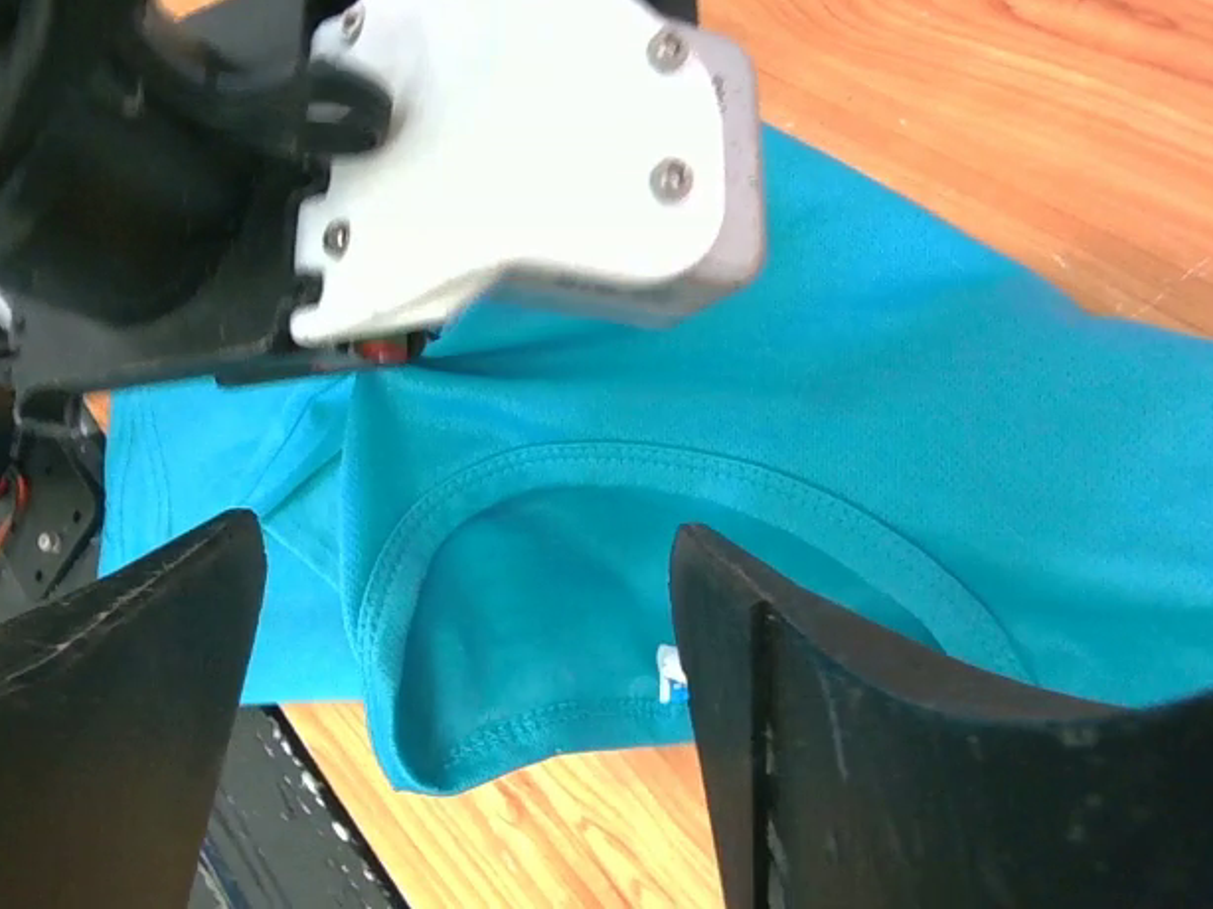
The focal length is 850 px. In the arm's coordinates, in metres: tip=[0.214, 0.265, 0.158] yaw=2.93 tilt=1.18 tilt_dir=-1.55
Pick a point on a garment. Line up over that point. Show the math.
Garment: pixel (1026, 473)
Where the gripper would land: (708, 580)
Gap right in the image ≈ 0.089 m
Gap up in the image ≈ 0.022 m
Image right, in the arm's axes = (cos(yaw), sin(yaw)) = (cos(2.93), sin(2.93)) = (-0.978, 0.210)
Image up, in the arm's axes = (-sin(yaw), cos(yaw)) = (-0.210, -0.978)
Move = gap right · image right + gap up · image up = 0.089 · (-0.978, 0.210) + 0.022 · (-0.210, -0.978) = (-0.092, -0.003) m
New position = tip + move = (0.214, 0.265) + (-0.092, -0.003) = (0.122, 0.262) m
Length of the move = √((-0.092)² + (-0.003)²) = 0.092 m
Already lined up (within 0.02 m)? 0.092 ≥ 0.02, so no
